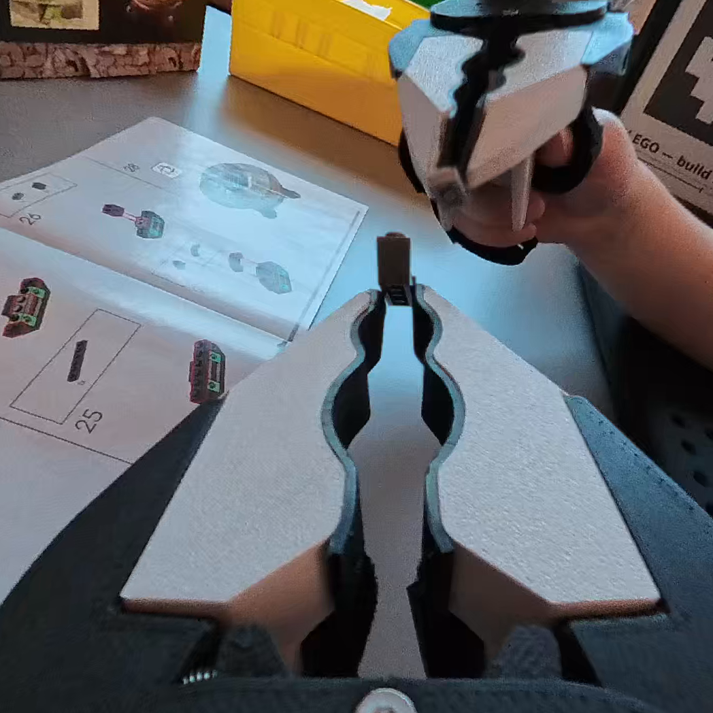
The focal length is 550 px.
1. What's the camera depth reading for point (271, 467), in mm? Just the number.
84
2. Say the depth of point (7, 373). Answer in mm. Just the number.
219
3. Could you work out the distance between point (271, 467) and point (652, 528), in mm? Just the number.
54
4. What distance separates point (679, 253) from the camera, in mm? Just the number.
325
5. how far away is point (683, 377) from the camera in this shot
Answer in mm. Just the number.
352
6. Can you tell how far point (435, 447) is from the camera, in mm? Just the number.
264
